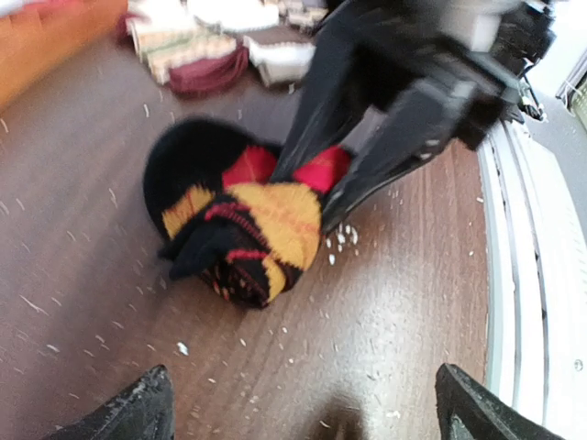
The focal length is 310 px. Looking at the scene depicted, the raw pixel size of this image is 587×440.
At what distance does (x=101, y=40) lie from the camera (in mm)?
275

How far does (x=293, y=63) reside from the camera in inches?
10.29

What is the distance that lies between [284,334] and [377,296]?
53mm

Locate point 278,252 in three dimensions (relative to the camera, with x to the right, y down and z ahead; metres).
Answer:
(-0.008, 0.009, 0.110)

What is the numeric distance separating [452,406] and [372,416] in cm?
5.4

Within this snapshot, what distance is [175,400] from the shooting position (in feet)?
0.366

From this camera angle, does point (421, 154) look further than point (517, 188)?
No

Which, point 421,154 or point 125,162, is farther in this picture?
point 125,162

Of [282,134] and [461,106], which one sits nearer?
[461,106]

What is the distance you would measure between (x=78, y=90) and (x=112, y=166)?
0.128m

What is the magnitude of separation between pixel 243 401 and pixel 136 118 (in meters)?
0.206

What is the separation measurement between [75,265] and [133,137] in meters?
0.101

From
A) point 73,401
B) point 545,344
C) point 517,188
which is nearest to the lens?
point 73,401

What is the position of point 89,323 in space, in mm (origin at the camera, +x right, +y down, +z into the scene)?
(-103, 46, 120)

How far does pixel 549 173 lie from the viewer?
267 millimetres

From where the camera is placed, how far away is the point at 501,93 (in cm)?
9.6

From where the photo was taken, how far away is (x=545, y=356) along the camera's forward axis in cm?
14.7

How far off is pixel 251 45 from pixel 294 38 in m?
0.083

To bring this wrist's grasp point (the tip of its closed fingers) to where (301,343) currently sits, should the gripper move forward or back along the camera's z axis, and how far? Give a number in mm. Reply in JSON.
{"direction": "forward", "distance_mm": 43}

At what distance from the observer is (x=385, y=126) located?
0.110 metres

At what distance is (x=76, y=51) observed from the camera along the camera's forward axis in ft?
0.843

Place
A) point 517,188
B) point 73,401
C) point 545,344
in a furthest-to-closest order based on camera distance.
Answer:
1. point 517,188
2. point 545,344
3. point 73,401

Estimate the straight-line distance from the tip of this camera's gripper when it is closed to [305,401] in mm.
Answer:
37

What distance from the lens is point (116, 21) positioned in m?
0.296

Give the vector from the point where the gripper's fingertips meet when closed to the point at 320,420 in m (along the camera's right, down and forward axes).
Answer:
(0.007, 0.032, 0.024)

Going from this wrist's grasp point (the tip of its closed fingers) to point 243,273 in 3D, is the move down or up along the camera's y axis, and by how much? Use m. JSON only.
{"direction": "up", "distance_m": 0.037}

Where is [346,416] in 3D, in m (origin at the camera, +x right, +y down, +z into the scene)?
(0.020, 0.084, 0.120)
